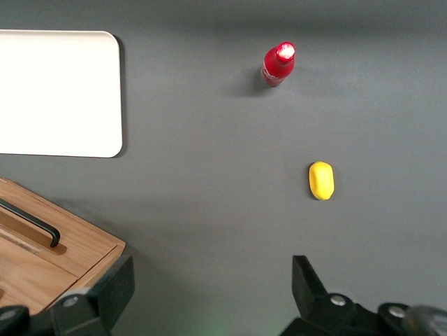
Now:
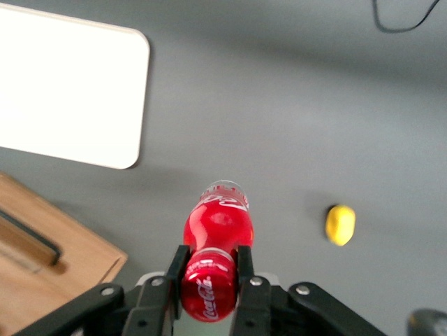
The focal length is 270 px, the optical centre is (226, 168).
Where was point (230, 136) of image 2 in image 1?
[202, 111]
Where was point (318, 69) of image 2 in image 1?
[269, 35]
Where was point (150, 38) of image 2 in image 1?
[118, 37]
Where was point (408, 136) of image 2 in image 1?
[370, 82]
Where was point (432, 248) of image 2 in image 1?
[422, 190]
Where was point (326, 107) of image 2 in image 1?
hidden
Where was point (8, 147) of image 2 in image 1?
[9, 156]
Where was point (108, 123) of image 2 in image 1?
[91, 119]
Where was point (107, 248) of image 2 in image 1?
[106, 235]
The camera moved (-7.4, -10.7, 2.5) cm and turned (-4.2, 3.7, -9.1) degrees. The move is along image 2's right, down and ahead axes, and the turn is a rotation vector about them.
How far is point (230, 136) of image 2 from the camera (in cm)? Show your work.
Same point in image 1: (202, 111)
Lens distortion: small
Corrected for the turn = (202, 111) rotated by (4.2, -3.7, 9.1) degrees = (195, 85)
Parallax in y = 85 - 136 = -51 px
Pixels from centre = 85 - 168 = -83 px
Depth = (focal length * move down - pixels from centre * move ahead) / parallax = (270 * (-10.7) - (-83) * 2.5) / (-51) = (-2889 - (-207.5)) / (-51) = -2681.5 / (-51) = 52.6 cm
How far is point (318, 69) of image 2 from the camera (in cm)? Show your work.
Same point in image 1: (269, 35)
Lens distortion: small
Corrected for the turn = (269, 35) rotated by (4.2, -3.7, 9.1) degrees = (275, 19)
Parallax in y = 19 - 69 = -50 px
Pixels from centre = 19 - 168 = -149 px
Depth = (focal length * move down - pixels from centre * move ahead) / parallax = (270 * (-10.7) - (-149) * 2.5) / (-50) = (-2889 - (-372.5)) / (-50) = -2516.5 / (-50) = 50.3 cm
